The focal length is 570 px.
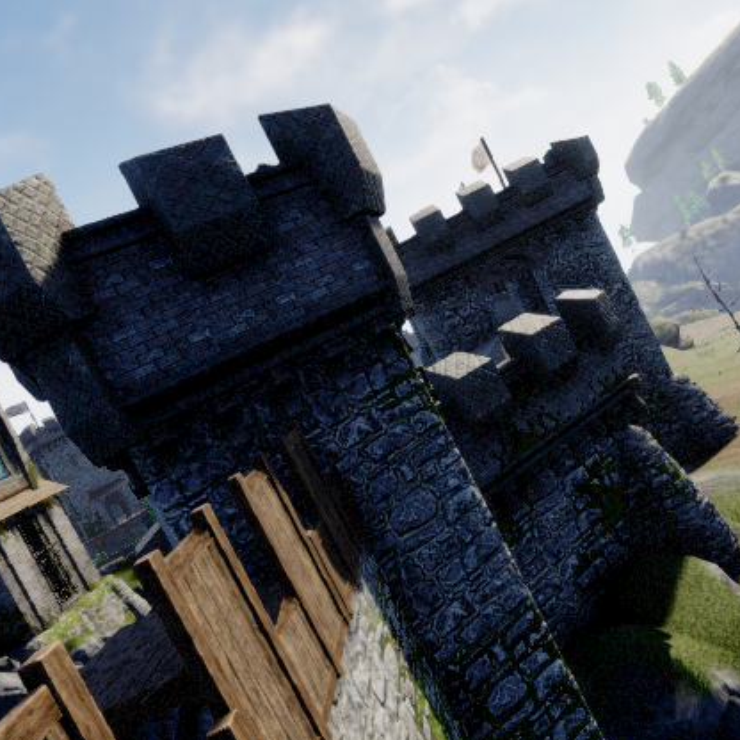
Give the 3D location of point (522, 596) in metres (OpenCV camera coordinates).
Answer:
(2.85, 4.22, 10.61)

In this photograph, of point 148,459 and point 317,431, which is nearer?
point 148,459

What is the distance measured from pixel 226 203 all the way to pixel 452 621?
7883 mm

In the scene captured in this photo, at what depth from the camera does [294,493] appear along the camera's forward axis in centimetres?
920

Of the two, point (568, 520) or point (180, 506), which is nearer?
point (180, 506)

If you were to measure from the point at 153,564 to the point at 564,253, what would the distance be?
27.1 meters

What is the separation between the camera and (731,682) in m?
13.6

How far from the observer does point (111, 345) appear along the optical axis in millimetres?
7996

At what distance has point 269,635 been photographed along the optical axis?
455cm

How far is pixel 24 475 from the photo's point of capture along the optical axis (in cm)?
3087

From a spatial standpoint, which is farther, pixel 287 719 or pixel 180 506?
pixel 180 506

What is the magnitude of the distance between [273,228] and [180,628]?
22.6ft

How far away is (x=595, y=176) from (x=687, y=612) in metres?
19.5

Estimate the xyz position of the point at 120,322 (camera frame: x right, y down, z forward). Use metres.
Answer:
(-3.53, -0.68, 8.09)

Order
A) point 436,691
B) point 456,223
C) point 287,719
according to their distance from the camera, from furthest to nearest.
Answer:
point 456,223 > point 436,691 > point 287,719

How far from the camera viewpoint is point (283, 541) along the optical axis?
5.92 meters

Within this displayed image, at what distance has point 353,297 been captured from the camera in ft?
31.4

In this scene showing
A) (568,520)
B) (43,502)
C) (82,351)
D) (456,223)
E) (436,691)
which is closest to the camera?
(82,351)

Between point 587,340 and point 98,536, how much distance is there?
251 feet

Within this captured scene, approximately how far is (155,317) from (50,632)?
26.1 m

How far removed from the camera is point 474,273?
2773cm

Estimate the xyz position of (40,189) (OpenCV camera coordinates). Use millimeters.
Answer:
(-4608, -2534, 8005)

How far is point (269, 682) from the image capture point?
14.1 ft
